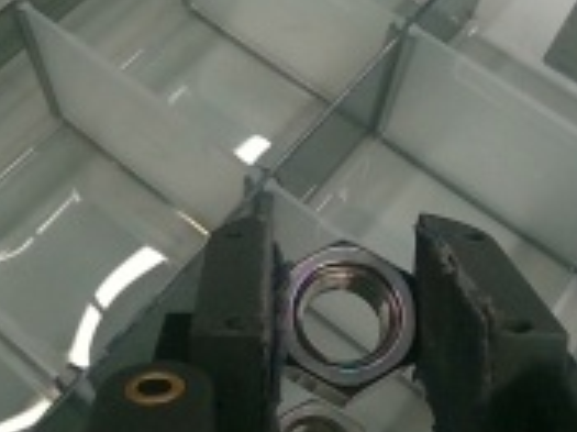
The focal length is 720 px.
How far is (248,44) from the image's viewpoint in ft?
0.638

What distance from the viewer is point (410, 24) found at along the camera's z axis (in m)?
0.152

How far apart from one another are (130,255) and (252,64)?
6.3 centimetres

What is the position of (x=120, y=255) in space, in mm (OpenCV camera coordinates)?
(-40, 9, 168)

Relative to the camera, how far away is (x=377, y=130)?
0.604 feet

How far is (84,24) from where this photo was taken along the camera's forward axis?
19.4 centimetres

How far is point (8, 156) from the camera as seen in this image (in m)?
0.176

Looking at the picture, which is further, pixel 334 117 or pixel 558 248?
pixel 558 248

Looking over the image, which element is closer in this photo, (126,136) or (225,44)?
(126,136)

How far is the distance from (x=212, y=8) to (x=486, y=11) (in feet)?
0.246

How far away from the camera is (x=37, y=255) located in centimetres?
16.6

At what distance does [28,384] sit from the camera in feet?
0.498

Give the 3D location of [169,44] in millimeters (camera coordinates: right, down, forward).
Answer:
(-32, -46, 195)

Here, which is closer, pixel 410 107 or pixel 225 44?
pixel 410 107

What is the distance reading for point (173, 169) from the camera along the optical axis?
0.522ft

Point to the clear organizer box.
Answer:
(130, 133)

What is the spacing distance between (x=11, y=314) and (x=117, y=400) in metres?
0.103
